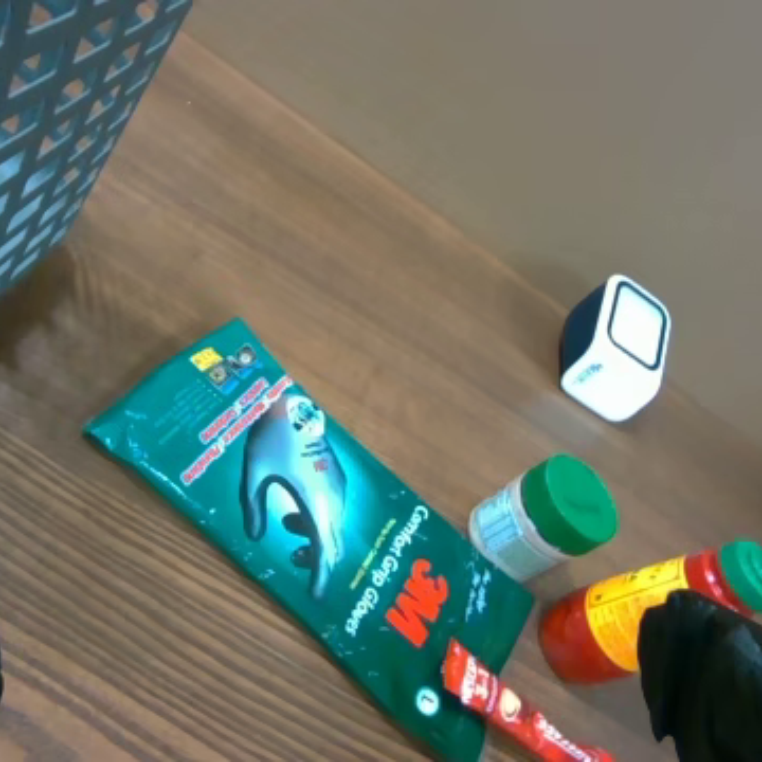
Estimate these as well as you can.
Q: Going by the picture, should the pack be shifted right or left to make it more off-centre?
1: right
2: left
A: 2
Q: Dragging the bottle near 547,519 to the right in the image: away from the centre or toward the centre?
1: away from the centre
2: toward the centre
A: 1
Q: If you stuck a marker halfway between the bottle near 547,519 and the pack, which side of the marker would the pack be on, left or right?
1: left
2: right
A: 1
